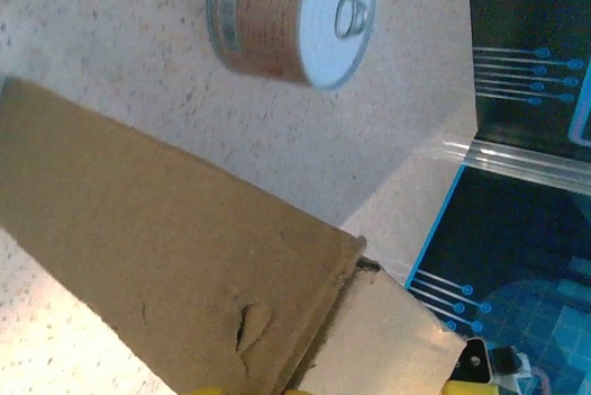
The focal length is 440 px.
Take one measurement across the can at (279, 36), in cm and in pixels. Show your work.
Actual span: about 9.3 cm
Edge pixels: (209, 36), (369, 36)
Apparent span = 369 - 209 = 160 px
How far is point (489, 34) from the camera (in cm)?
57.4
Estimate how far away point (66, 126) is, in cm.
14.4
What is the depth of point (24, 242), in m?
0.14
